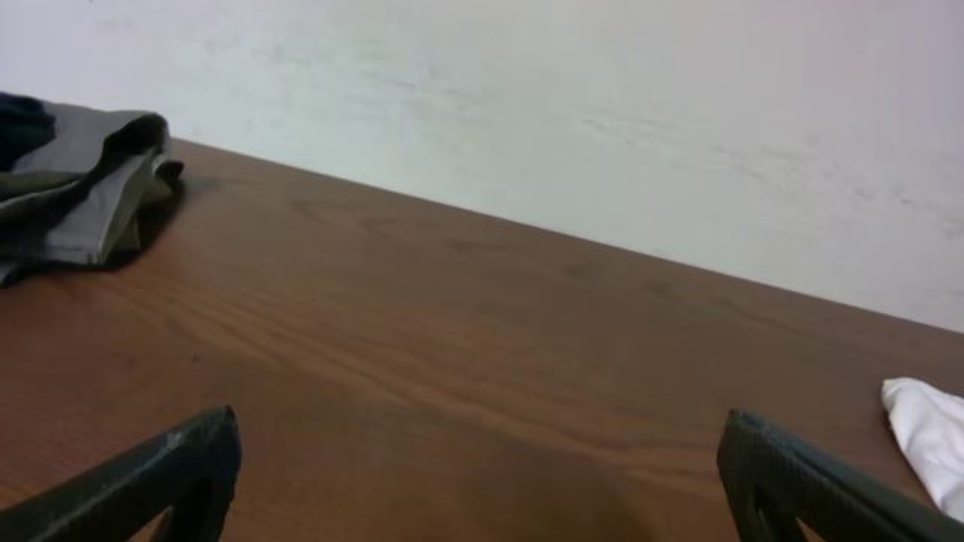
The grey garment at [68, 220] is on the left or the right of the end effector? left
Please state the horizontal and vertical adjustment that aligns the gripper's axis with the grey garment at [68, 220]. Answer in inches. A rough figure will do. 13 in to the left / 2 in down
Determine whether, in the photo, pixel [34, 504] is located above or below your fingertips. below
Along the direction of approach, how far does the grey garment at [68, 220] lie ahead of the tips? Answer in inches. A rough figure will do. 12 in
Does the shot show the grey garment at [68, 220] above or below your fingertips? above
